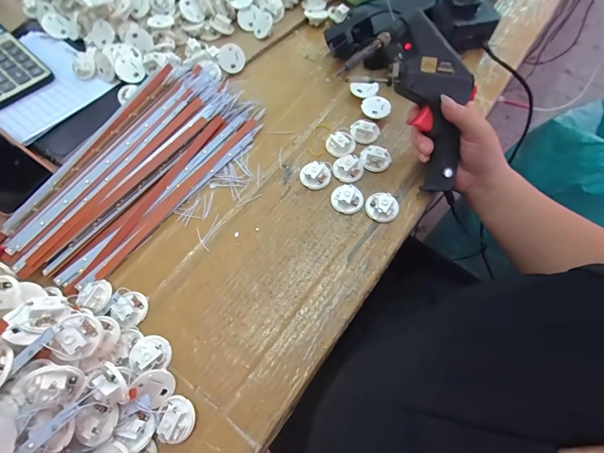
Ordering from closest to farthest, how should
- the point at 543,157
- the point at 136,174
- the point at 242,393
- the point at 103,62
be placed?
the point at 242,393 < the point at 136,174 < the point at 103,62 < the point at 543,157

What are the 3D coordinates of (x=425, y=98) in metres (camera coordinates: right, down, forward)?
(0.131, -0.137, 0.336)

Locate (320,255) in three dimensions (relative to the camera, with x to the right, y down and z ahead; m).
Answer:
(0.022, 0.034, 0.364)

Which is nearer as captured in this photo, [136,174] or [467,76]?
[467,76]

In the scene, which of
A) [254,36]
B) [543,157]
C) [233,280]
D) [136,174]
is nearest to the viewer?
[233,280]

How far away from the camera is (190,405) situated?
0.299 metres

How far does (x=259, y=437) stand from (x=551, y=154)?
0.734 meters

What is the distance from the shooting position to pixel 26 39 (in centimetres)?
52.0

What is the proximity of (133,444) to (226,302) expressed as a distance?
0.471 feet

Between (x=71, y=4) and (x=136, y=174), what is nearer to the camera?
(x=136, y=174)

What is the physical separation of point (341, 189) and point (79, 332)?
297 mm

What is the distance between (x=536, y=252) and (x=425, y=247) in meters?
0.179

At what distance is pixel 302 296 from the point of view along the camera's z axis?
0.346m

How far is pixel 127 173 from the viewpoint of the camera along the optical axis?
38.9 cm

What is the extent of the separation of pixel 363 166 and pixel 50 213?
0.379 meters

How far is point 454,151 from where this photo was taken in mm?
357

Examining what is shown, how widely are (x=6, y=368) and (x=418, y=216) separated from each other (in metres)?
0.411

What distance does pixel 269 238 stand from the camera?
375mm

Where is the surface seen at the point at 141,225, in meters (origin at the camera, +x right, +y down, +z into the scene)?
(-0.195, -0.001, 0.381)

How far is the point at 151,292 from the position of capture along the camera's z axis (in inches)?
13.87

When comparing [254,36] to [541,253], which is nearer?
[541,253]

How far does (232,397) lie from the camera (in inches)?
12.12

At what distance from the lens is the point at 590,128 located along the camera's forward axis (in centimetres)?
70.0
